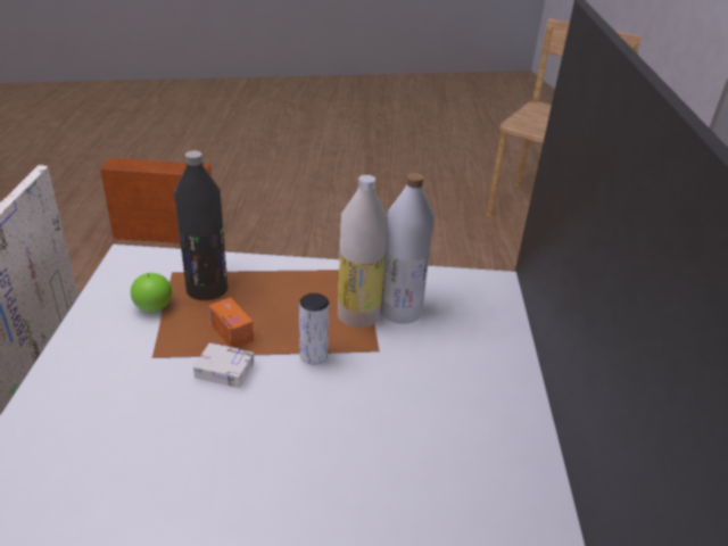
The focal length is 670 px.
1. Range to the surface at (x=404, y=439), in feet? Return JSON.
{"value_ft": 3.7}
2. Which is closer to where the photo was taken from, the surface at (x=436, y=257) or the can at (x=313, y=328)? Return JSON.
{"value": "can at (x=313, y=328)"}
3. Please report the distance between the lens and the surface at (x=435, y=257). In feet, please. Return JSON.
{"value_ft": 9.6}
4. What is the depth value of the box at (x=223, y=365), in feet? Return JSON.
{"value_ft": 3.9}
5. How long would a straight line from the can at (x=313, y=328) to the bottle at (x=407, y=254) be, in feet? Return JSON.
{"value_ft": 0.8}
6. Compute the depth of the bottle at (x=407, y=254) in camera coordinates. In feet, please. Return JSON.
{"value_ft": 4.2}
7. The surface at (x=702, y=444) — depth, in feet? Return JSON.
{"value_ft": 2.2}
